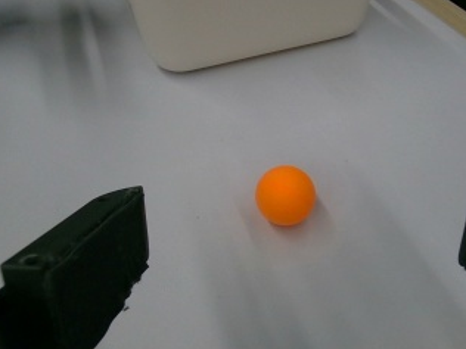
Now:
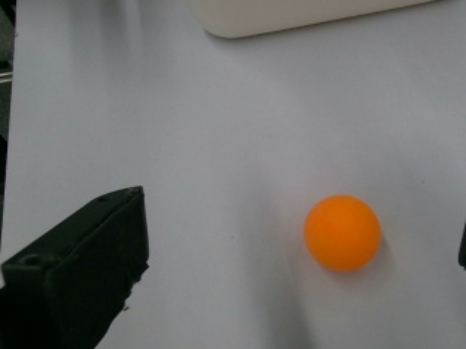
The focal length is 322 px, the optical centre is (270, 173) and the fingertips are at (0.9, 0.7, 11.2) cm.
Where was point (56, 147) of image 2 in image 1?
[32, 166]
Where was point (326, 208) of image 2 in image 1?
[271, 174]
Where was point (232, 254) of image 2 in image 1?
[198, 229]
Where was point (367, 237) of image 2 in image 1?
[305, 190]
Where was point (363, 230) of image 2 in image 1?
[301, 185]
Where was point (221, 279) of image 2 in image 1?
[192, 250]
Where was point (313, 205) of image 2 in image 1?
[261, 176]
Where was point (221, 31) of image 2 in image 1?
[173, 65]
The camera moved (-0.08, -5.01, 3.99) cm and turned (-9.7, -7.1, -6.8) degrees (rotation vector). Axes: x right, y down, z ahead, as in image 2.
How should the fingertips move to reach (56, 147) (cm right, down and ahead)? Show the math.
Same point in image 1: (32, 166)
Lens distortion: small
With the camera's turn undone = (32, 166) rotated by (9.7, 7.1, 6.8) degrees = (89, 89)
Parallax in y = 89 − 147 = -58 px
Pixels from centre = 89 − 173 = -84 px
Depth = (focal length × move down − pixels from centre × move ahead) / parallax = (322 × (-5.01) − (-84) × 3.99) / (-58) = (-1613.22 − (-335.16)) / (-58) = -1278.06 / (-58) = 22.0 cm
Right of the camera = (x − centre x) × depth / focal length = (56 − 270) × 22.0 / 322 = -14.6 cm
Down from the camera = (y − centre y) × depth / focal length = (147 − 173) × 22.0 / 322 = -1.8 cm
Offset = (right, down, depth) − fingertips = (-14.6, -1.8, 22.0) − (0.9, 0.7, 11.2) = (-15.5, -2.5, 10.8) cm
Between the fingers? no
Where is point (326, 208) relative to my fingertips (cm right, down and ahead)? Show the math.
Same point in image 1: (271, 174)
Lens distortion: small
With the camera's turn undone = (271, 174) rotated by (9.7, 7.1, 6.8) degrees = (315, 121)
Parallax in y = 121 − 208 = -87 px
Pixels from centre = 121 − 173 = -52 px
Depth = (focal length × move down − pixels from centre × move ahead) / parallax = (322 × (-5.01) − (-52) × 3.99) / (-87) = (-1613.22 − (-207.48)) / (-87) = -1405.74 / (-87) = 16.2 cm
Right of the camera = (x − centre x) × depth / focal length = (326 − 270) × 16.2 / 322 = 2.8 cm
Down from the camera = (y − centre y) × depth / focal length = (208 − 173) × 16.2 / 322 = 1.8 cm
Offset = (right, down, depth) − fingertips = (2.8, 1.8, 16.2) − (0.9, 0.7, 11.2) = (1.9, 1.1, 5.0) cm
Between the fingers? no
